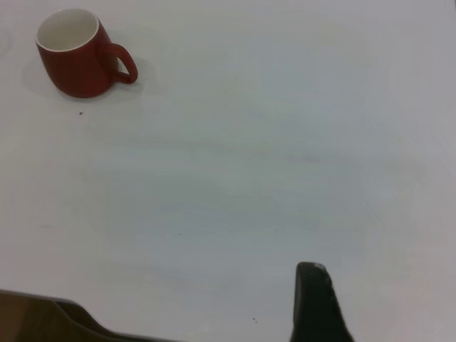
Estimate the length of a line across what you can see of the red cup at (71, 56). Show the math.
Real span ≈ 9.1 cm
Edges: (45, 67), (109, 41)
Span in the image = √((109 - 45)² + (67 - 41)²) = 69 px
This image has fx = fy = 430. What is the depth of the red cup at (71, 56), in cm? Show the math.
Distance from the camera = focal length · real span / span in the image = 430 · 9.1 / 69 = 56.7 cm
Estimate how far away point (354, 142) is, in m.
0.555
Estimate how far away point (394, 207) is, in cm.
50.8
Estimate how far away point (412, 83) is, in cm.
59.8
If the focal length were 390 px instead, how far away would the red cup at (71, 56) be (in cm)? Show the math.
Distance from the camera = focal length · real span / span in the image = 390 · 9.1 / 69 = 51.4 cm
